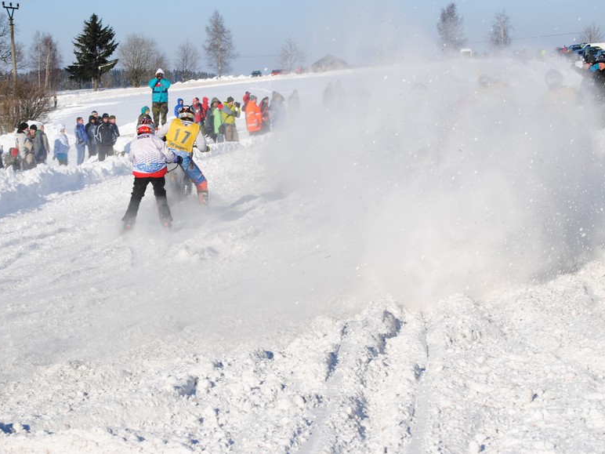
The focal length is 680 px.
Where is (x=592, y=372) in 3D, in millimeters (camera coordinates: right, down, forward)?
(2075, 1045, 4908)

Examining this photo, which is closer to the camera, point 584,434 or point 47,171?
point 584,434

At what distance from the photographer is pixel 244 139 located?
21960 mm

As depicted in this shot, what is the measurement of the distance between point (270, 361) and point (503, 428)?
1959mm

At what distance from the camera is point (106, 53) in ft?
252

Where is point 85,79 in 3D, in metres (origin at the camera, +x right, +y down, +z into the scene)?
(-24.75, -16.83, 77.41)

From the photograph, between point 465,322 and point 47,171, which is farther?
point 47,171

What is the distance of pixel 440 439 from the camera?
4.16 metres

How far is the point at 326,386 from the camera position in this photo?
4960mm

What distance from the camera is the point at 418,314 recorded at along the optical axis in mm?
6641

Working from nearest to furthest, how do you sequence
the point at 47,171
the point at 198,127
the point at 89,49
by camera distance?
the point at 198,127, the point at 47,171, the point at 89,49

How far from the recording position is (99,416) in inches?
178

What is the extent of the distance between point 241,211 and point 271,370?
7023 millimetres

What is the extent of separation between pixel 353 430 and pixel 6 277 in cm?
579

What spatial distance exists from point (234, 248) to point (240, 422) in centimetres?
526

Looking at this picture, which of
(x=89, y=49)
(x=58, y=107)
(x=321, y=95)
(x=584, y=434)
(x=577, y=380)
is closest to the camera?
(x=584, y=434)

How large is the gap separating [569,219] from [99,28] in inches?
3009

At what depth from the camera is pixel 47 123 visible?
106 feet

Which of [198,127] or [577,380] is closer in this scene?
[577,380]

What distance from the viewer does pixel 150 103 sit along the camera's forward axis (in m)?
44.0

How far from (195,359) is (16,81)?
2958 centimetres

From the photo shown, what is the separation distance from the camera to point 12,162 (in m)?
18.0

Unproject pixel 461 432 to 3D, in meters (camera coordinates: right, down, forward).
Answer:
(0.99, 1.27, 4.23)
